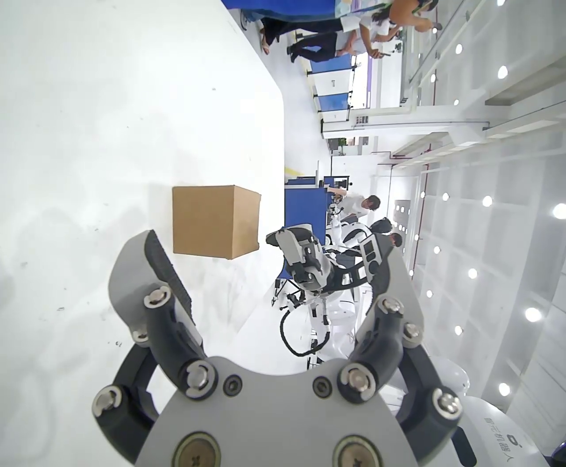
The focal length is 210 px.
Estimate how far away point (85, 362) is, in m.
0.160
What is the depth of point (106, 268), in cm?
17.7
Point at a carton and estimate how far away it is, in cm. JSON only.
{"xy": [214, 221], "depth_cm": 23.7}
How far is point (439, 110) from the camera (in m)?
4.867
